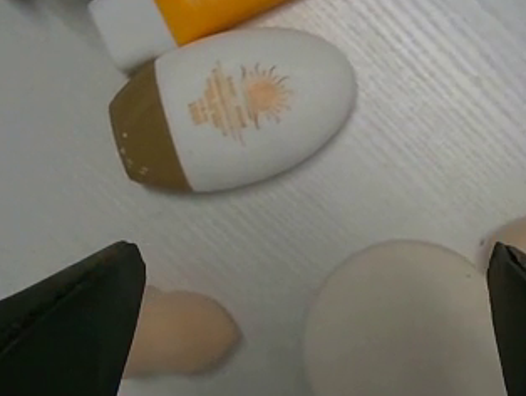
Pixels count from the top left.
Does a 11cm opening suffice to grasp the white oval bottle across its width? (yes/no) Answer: yes
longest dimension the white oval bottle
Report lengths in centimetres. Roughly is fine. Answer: 10cm
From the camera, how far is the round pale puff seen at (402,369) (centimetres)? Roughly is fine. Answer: 28cm
